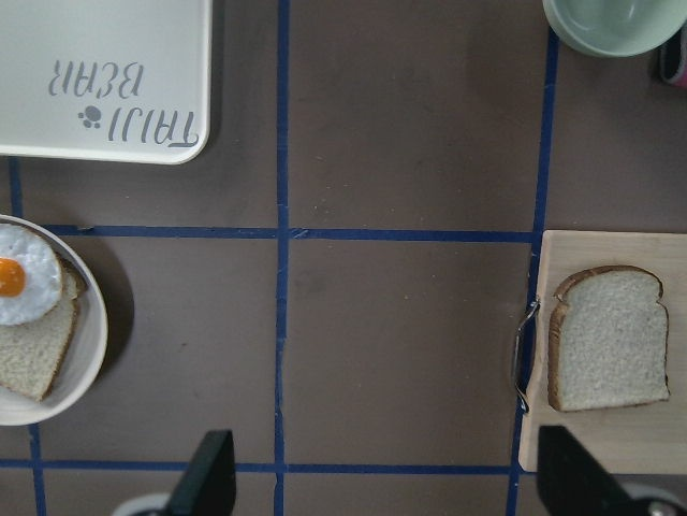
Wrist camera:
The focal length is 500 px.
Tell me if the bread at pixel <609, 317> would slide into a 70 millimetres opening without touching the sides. no
